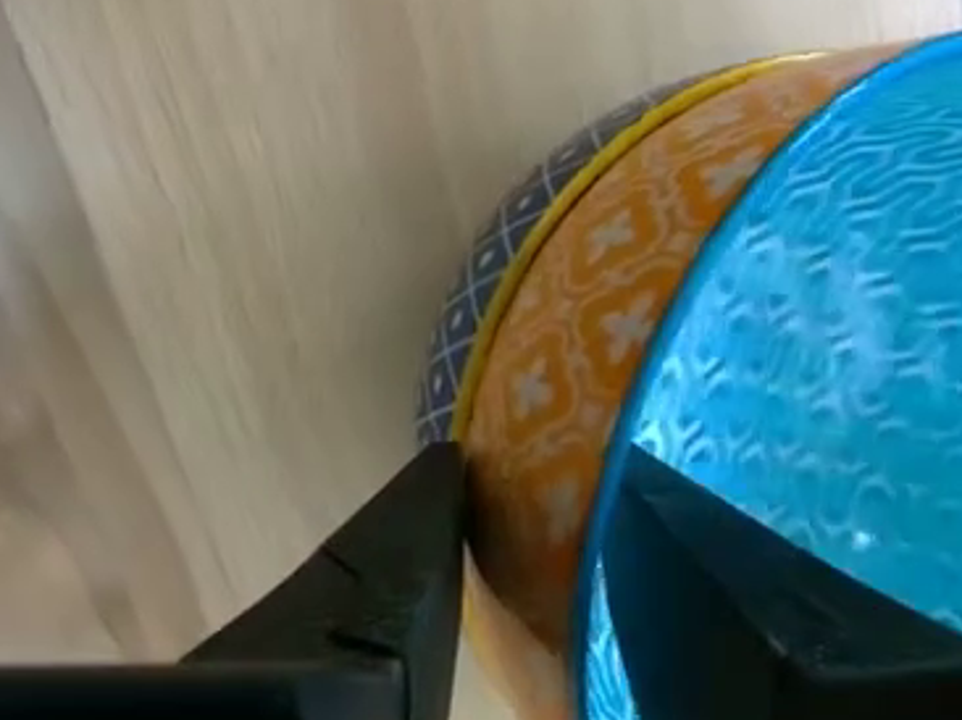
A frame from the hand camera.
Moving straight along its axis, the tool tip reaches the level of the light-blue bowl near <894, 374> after 4.8 centimeters.
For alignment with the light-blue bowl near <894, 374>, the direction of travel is right.
